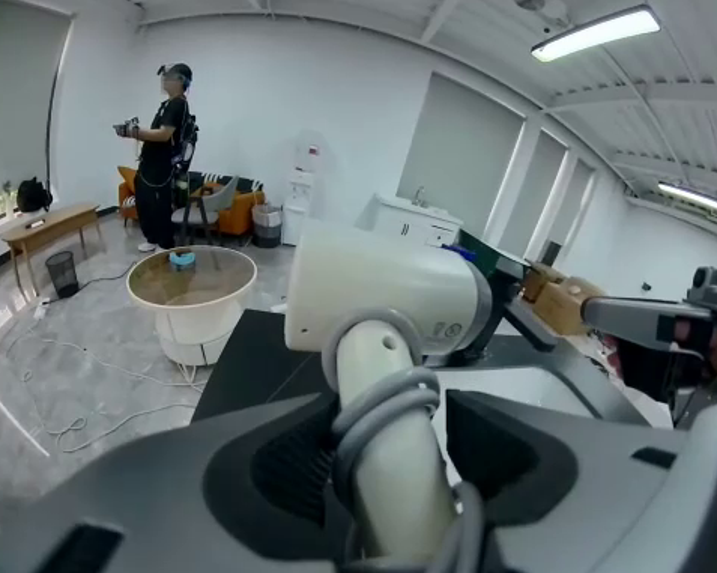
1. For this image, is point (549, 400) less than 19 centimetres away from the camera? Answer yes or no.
no
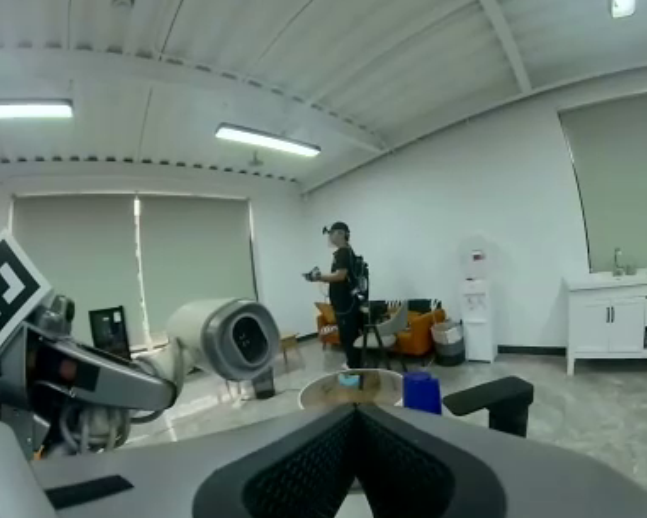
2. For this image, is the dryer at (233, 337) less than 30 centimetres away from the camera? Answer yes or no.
yes
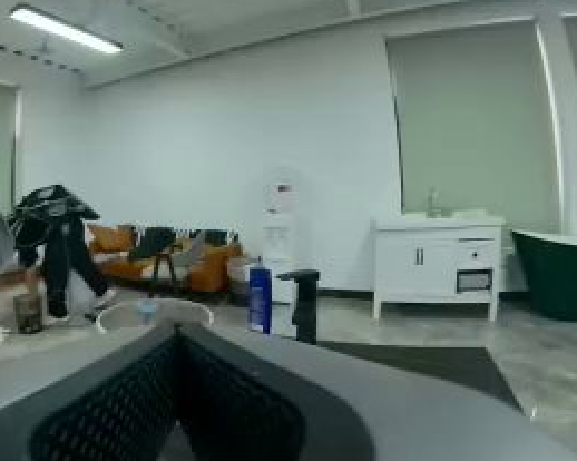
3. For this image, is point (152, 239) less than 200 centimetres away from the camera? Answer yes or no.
no
